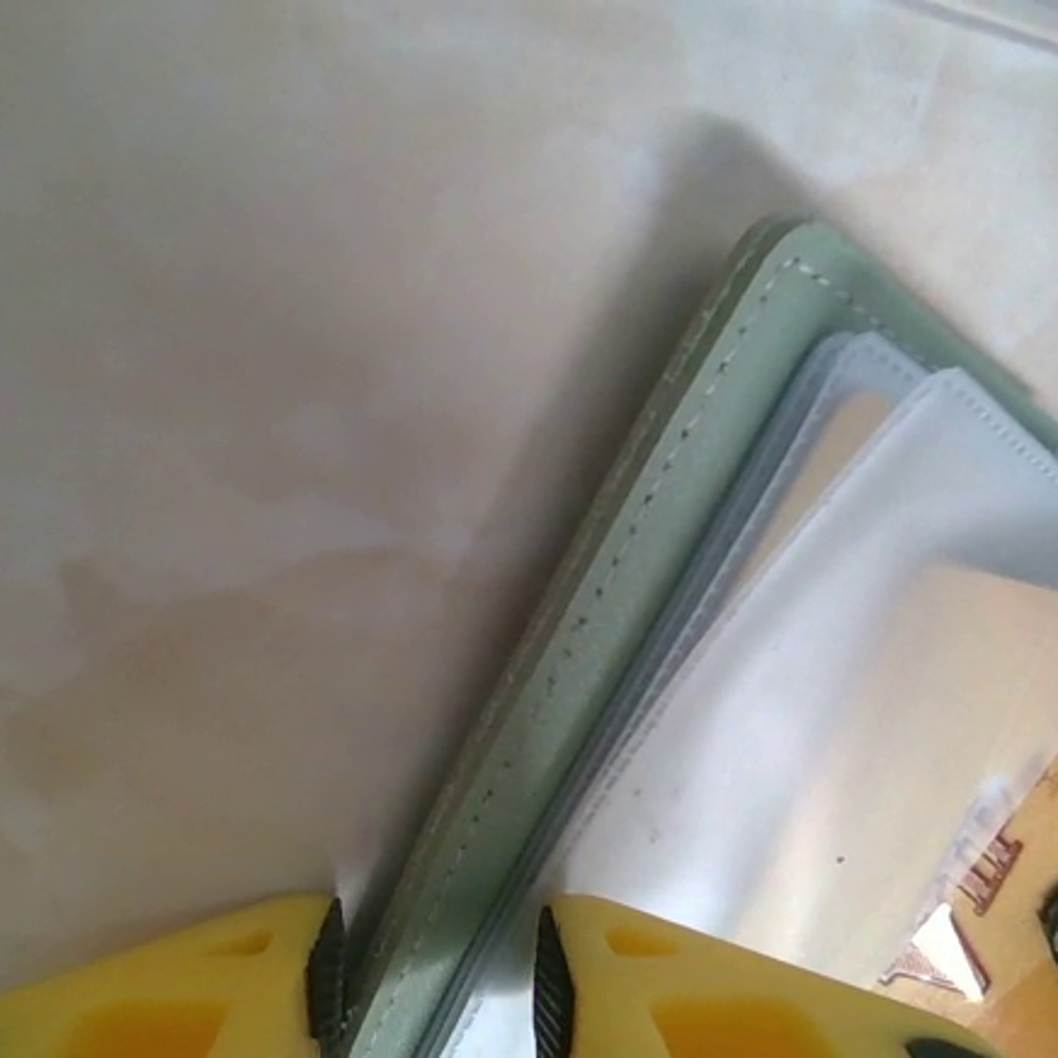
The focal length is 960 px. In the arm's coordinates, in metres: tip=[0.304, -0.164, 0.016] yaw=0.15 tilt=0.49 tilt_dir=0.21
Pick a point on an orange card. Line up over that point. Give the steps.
Orange card: at (1034, 729)
Where the gripper would land: (441, 938)
Gap right in the picture ≈ 0.069 m
Gap up in the picture ≈ 0.011 m
Picture right, in the arm's axes = (cos(yaw), sin(yaw)) = (cos(0.15), sin(0.15)) = (0.989, 0.149)
Picture up, in the arm's axes = (-sin(yaw), cos(yaw)) = (-0.149, 0.989)
Move = gap right * picture right + gap up * picture up = 0.069 * (0.989, 0.149) + 0.011 * (-0.149, 0.989) = (0.067, 0.021) m
Goal = tip + move = (0.304, -0.164) + (0.067, 0.021) = (0.371, -0.143) m
Length of the move = sqrt(0.067^2 + 0.021^2) = 0.070 m
Lined up before the move (within 0.02 m)? 0.070 >= 0.02, so no
